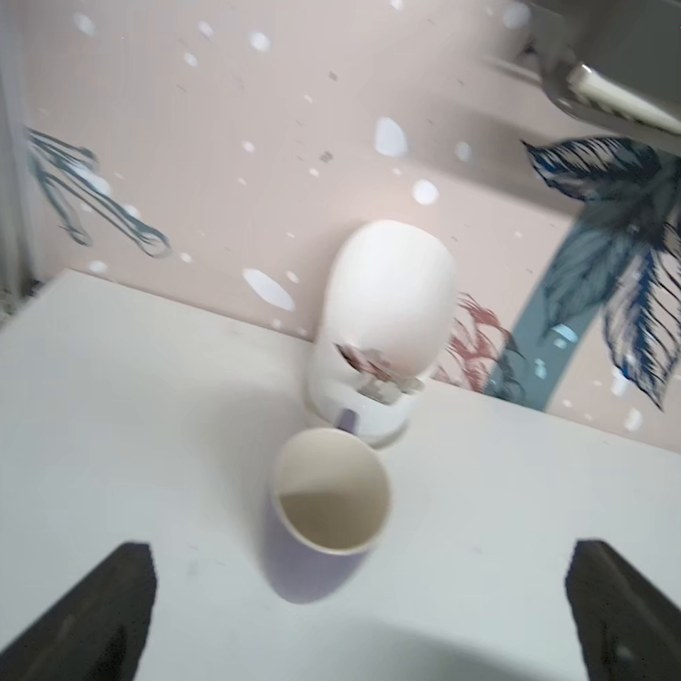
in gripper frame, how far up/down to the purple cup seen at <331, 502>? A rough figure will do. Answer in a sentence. For the arm to point straight at the purple cup seen at <331, 502>, its up/down shift in the end effector's frame is 19 cm down.
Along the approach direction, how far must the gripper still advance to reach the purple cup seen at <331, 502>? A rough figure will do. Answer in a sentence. Counting only the direction the gripper points, the purple cup seen at <331, 502> is ahead of the jaw tips by 18 cm.
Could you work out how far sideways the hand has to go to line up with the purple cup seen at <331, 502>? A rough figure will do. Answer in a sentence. To be in line with the purple cup seen at <331, 502>, the fingertips should slide 3 cm to the left.
